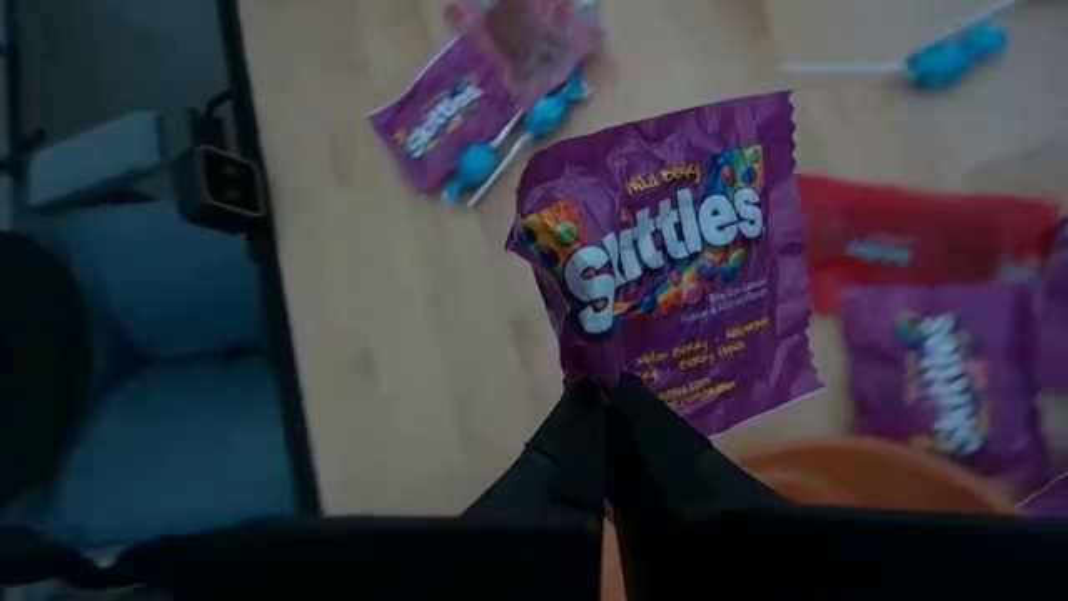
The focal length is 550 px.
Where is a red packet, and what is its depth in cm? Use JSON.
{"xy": [895, 234], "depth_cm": 24.4}
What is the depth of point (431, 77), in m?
0.341
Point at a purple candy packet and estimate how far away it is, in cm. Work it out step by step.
Position in the image: (454, 109)
Opposite edges: (396, 158), (495, 68)
Apparent size = √((495 − 396)² + (158 − 68)²) = 134 px
Actual size ≈ 8.1 cm
Depth = focal length × actual size / apparent size = 550 × 8.1 / 134 = 33.2 cm
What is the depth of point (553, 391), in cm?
29.4
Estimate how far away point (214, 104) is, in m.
0.396
